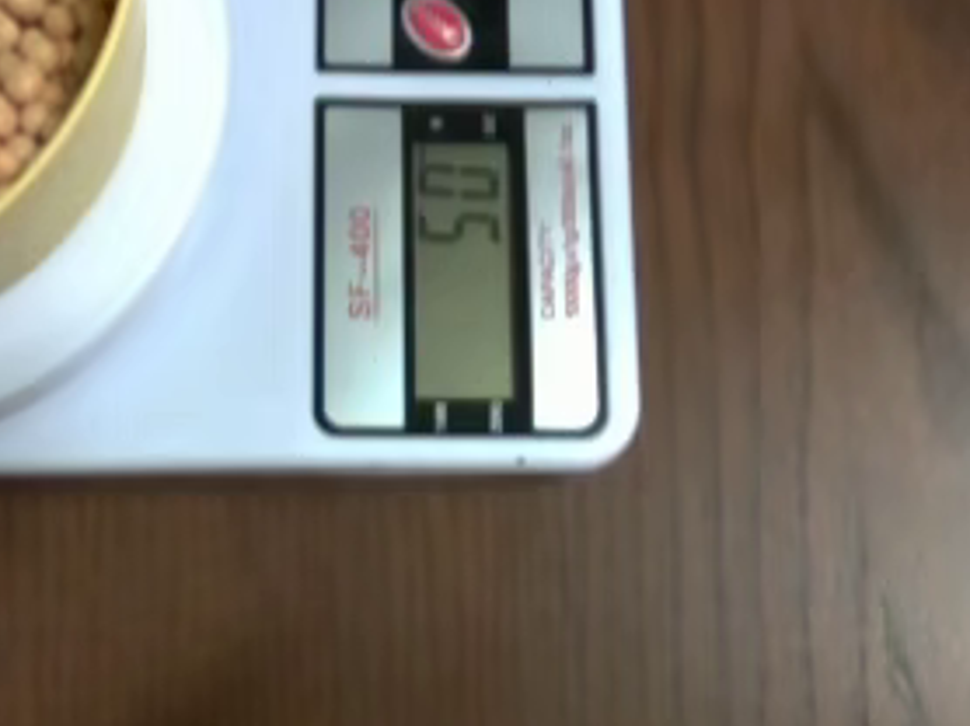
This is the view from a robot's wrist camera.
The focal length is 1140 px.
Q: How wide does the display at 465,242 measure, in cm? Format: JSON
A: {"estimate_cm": 1.8}
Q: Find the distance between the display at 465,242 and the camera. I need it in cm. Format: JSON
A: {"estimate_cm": 21.7}
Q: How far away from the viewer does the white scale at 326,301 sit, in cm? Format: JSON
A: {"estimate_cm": 21.6}
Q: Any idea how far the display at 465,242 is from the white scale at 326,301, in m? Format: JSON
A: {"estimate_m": 0.029}
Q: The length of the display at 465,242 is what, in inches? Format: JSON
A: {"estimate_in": 2.0}
